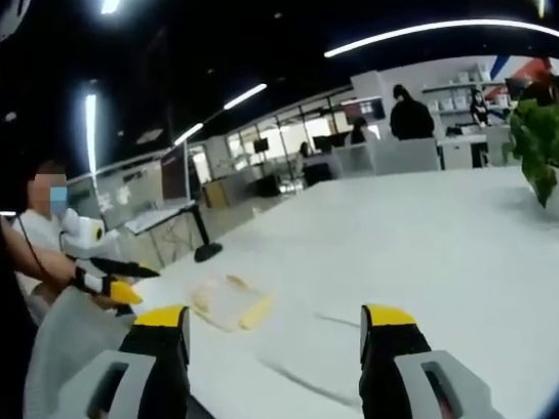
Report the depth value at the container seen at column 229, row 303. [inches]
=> That's 15.0 inches.
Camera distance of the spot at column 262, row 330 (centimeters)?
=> Approximately 29.7 centimeters.
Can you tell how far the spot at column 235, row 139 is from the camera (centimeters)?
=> 539.3 centimeters or so.
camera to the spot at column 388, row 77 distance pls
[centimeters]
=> I'd say 435.7 centimeters.
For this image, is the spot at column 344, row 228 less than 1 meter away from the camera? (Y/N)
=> Y.
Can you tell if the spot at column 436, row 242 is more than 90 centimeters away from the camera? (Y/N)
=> N.
